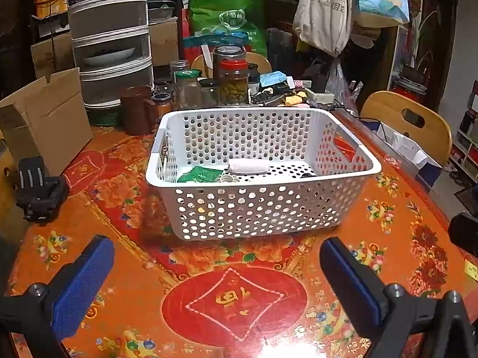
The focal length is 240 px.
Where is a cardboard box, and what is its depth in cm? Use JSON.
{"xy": [42, 120], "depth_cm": 39.4}
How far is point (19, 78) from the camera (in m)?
0.798
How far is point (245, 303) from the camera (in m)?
0.266
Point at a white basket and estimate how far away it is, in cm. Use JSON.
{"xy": [274, 201], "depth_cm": 28.0}
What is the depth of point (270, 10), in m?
1.192
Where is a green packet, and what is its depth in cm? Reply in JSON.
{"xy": [202, 175], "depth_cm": 44.9}
